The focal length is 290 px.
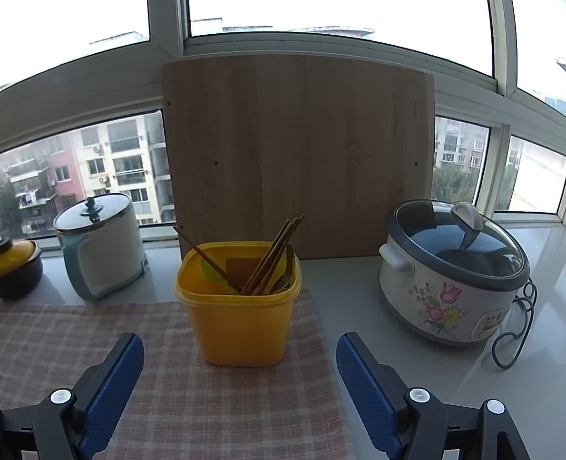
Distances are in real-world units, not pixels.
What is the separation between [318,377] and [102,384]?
34.0cm

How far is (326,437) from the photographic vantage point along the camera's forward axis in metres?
0.279

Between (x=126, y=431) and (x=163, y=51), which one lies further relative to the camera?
(x=163, y=51)

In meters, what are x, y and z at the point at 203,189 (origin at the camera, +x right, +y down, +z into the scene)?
(-0.149, -0.079, 0.538)

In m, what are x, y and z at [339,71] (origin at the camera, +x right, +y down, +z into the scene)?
(0.116, -0.304, 0.497)

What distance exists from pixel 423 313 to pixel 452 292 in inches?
2.44

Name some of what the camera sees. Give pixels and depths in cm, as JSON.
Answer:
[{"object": "wooden board", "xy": [298, 155], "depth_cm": 54.2}, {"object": "flowered rice cooker", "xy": [453, 274], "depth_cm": 33.4}, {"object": "yellow plastic container", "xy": [241, 317], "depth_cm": 30.8}, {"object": "small yellow-lidded black pot", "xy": [11, 267], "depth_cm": 41.4}, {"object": "pink checked cloth", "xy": [218, 412], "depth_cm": 30.5}]

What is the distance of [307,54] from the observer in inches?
18.99

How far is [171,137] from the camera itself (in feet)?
1.631

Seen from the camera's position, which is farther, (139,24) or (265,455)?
(139,24)

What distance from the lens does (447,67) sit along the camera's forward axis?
59.7 cm

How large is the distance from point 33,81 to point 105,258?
456 mm

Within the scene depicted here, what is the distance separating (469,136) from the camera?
2.344 feet

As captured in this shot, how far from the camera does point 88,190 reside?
61.7 cm

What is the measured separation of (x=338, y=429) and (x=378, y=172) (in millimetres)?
469

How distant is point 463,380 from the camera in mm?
344

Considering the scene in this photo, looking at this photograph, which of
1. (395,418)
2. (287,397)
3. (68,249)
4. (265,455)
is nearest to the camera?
(395,418)

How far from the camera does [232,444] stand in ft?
0.876
